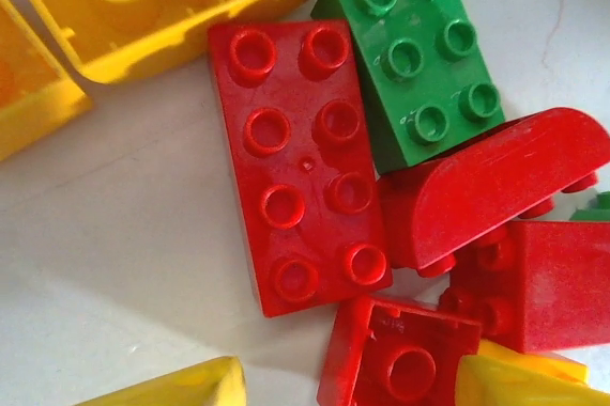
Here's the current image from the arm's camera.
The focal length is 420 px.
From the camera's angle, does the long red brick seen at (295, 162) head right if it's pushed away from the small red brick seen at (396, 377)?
no
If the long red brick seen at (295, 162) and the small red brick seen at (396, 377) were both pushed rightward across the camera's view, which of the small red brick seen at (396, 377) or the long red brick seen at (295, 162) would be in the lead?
the small red brick
